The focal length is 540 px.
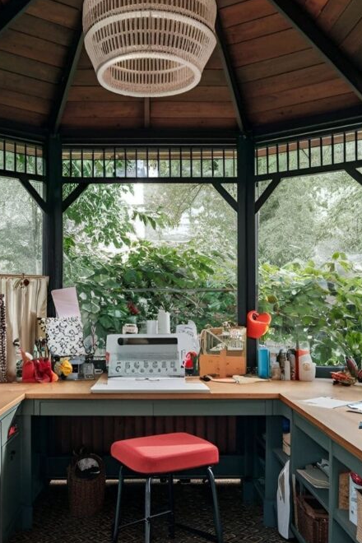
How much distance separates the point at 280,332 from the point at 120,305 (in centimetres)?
138

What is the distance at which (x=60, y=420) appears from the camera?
13.8 ft

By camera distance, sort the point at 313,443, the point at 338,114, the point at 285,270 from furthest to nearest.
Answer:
the point at 285,270
the point at 338,114
the point at 313,443

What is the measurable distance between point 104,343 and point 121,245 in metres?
1.01

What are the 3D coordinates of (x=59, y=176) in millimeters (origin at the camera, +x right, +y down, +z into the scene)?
(-960, -748, 4279)

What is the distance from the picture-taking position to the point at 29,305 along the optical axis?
4099 millimetres

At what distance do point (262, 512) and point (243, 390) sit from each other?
946 mm

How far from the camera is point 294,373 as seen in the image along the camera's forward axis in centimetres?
391

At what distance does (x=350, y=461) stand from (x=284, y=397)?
994mm

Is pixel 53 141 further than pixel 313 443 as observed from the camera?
Yes

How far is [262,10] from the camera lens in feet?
11.9

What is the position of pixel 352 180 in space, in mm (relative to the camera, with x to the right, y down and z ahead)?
(1587, -839, 5182)

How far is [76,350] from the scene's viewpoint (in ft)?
13.4

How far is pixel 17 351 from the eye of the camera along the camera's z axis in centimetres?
395

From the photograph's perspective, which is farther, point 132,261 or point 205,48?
point 132,261

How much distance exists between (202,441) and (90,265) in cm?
227

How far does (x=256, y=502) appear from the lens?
3916 mm

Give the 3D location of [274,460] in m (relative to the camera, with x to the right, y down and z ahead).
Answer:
(0.61, 1.24, 3.54)

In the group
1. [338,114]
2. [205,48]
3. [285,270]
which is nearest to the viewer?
[205,48]

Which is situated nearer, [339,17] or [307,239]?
[339,17]

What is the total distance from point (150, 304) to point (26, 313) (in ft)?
3.54

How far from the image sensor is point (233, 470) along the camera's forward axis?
4204mm

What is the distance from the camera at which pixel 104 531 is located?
3.36 m
